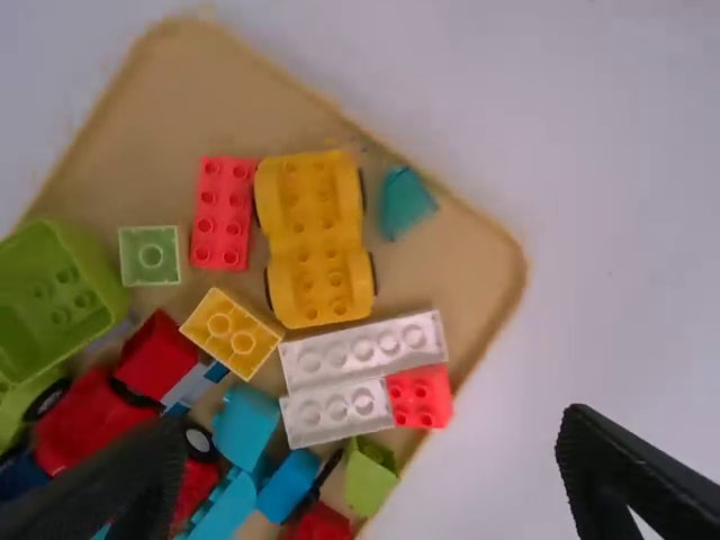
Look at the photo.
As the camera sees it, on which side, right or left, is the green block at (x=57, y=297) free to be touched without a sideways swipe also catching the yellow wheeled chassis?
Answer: Left
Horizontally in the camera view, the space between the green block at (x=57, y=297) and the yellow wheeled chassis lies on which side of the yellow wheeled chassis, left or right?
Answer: Left
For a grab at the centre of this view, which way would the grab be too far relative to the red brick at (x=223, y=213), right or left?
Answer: Right
